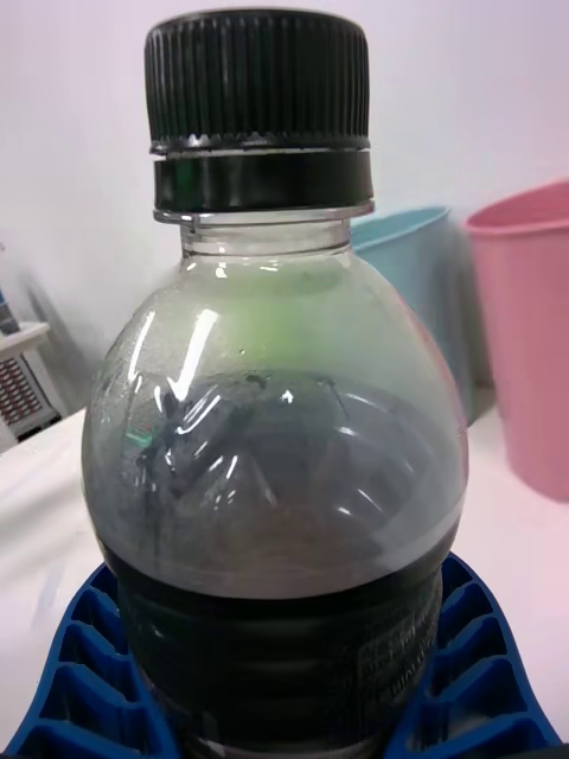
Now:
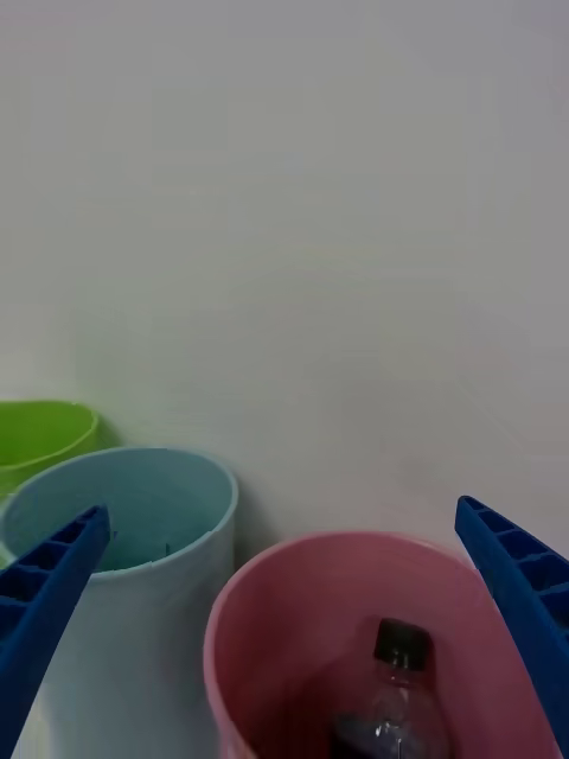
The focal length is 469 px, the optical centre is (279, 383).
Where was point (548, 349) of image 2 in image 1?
out of view
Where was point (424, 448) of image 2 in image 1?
out of view
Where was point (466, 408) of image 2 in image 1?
out of view
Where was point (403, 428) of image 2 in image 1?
out of view
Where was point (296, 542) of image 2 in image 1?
[507, 198]
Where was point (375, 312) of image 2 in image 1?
out of view
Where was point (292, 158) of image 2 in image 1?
out of view
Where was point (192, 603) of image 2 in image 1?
[436, 271]
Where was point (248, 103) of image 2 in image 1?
out of view
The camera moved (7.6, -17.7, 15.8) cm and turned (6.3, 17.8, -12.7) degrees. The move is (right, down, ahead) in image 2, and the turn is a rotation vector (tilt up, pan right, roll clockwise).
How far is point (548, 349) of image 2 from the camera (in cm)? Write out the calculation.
In image 1: out of view, so can't triangulate
Depth ≈ 23.6 cm
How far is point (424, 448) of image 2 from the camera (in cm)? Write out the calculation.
In image 1: out of view, so can't triangulate
Depth ≈ 29.1 cm
